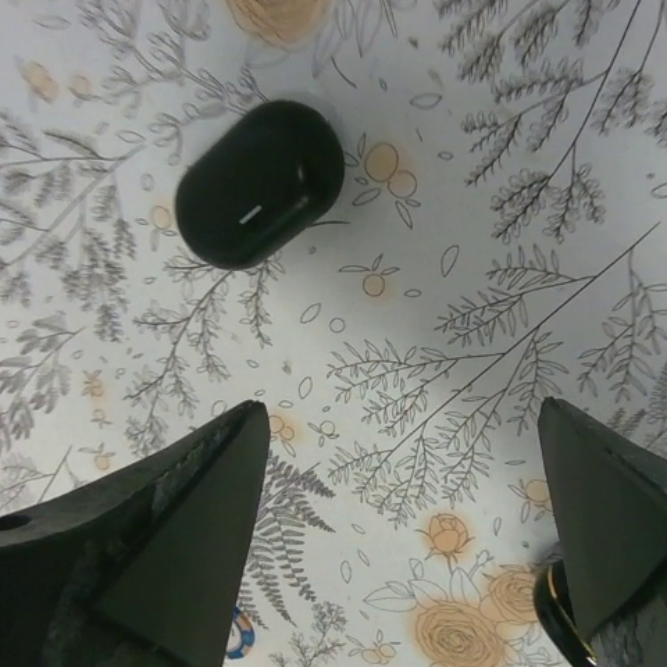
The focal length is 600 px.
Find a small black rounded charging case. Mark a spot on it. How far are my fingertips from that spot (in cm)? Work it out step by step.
Where the fingertips would meet: at (402, 414), depth ≈ 14.9 cm
Small black rounded charging case: at (263, 184), depth ≈ 18.8 cm
Forward = object depth - fingertip depth = 18.8 - 14.9 = 3.9 cm
Right of the fingertips ≈ -4.4 cm
Down from the fingertips ≈ -6.7 cm
Straight-line distance = √(forward² + right² + down²) = √(3.9² + (-4.4)² + (-6.7)²) = 8.9 cm
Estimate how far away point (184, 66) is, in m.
0.207
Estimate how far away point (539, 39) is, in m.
0.171
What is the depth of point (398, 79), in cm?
18.7
